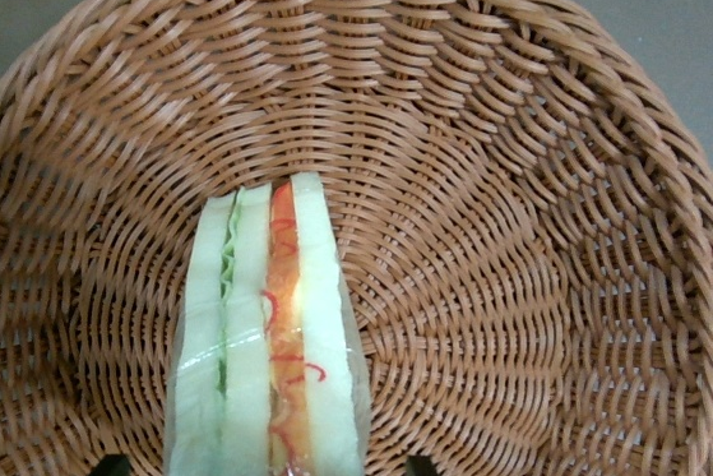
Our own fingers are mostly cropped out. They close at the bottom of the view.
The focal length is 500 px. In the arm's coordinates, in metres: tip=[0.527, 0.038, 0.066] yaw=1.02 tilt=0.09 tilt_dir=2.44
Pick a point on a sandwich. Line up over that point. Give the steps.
Sandwich: at (267, 403)
Going straight down, the gripper lands at: (271, 464)
Gap right in the picture ≈ 0.001 m
Gap up in the picture ≈ 0.029 m
Picture right, in the arm's axes = (cos(yaw), sin(yaw)) = (cos(1.02), sin(1.02)) = (0.523, 0.852)
Picture up, in the arm's axes = (-sin(yaw), cos(yaw)) = (-0.852, 0.523)
Move = gap right × picture right + gap up × picture up = 0.001 × (0.523, 0.852) + 0.029 × (-0.852, 0.523) = (-0.024, 0.016) m
New position = tip + move = (0.527, 0.038) + (-0.024, 0.016) = (0.503, 0.054) m
Length of the move = √((-0.024)² + 0.016²) = 0.029 m
Lined up already (within 0.02 m)? 0.029 ≥ 0.02, so no
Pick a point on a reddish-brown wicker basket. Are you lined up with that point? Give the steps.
Reddish-brown wicker basket: at (510, 249)
Going straight down, the gripper lands at: (271, 464)
Gap right in the picture ≈ 0.099 m
Gap up in the picture ≈ 0.072 m
Picture right, in the arm's axes = (cos(yaw), sin(yaw)) = (cos(1.02), sin(1.02)) = (0.523, 0.852)
Picture up, in the arm's axes = (-sin(yaw), cos(yaw)) = (-0.852, 0.523)
Move = gap right × picture right + gap up × picture up = 0.099 × (0.523, 0.852) + 0.072 × (-0.852, 0.523) = (-0.010, 0.122) m
New position = tip + move = (0.527, 0.038) + (-0.010, 0.122) = (0.517, 0.160) m
Length of the move = √((-0.010)² + 0.122²) = 0.122 m
Lined up (within 0.02 m)? 0.122 ≥ 0.02, so no
